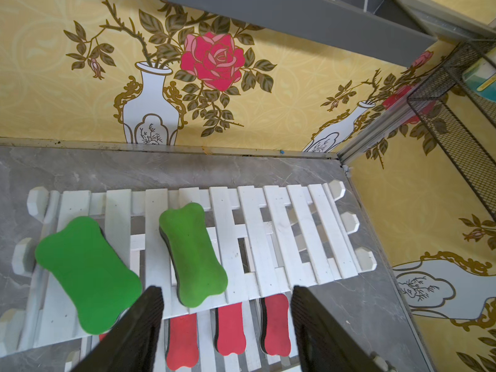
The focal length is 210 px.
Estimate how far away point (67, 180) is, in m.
0.45
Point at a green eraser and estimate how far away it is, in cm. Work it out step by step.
Location: (202, 281)
Edges: (172, 261), (213, 248)
Size in the image = √((213 - 172)² + (261 - 248)²) = 43 px
Physical size ≈ 3.2 cm
Depth = focal length · physical size / size in the image = 210 · 3.2 / 43 = 15.6 cm
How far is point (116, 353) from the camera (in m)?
0.06
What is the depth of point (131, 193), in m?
0.19
